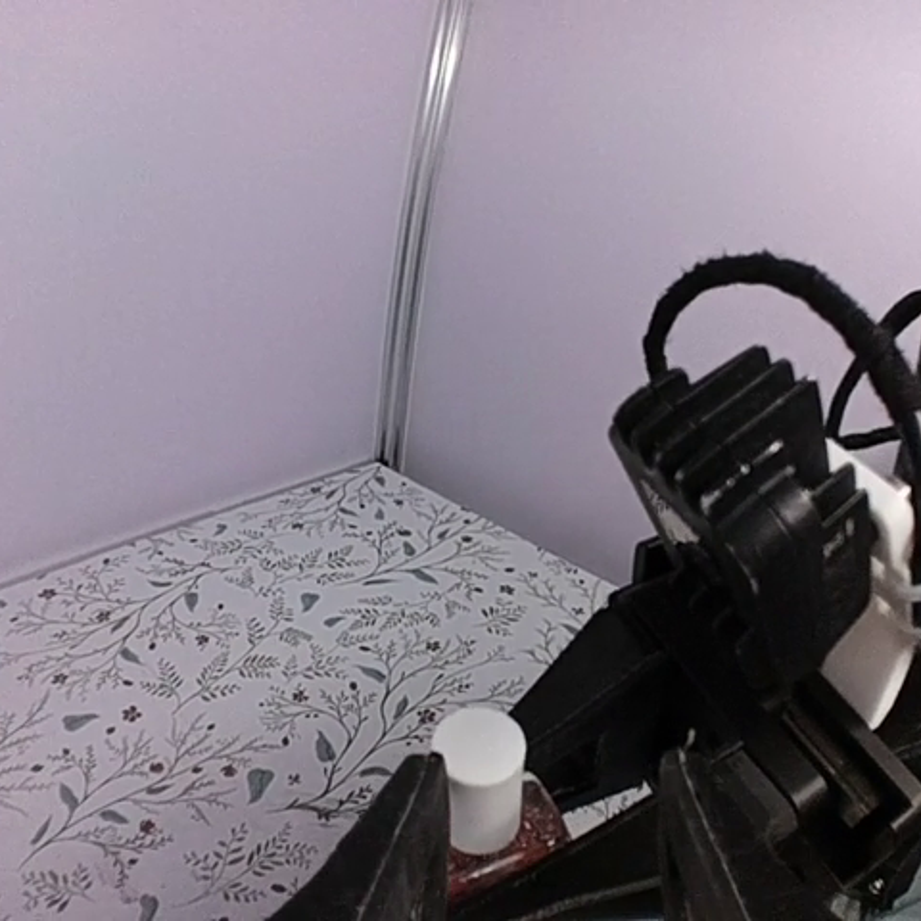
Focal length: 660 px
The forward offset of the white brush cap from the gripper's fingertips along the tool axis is 7 millimetres.
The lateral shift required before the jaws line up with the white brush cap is 12 millimetres to the left.
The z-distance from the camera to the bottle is 102 millimetres.
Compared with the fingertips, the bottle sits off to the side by 9 millimetres to the left.
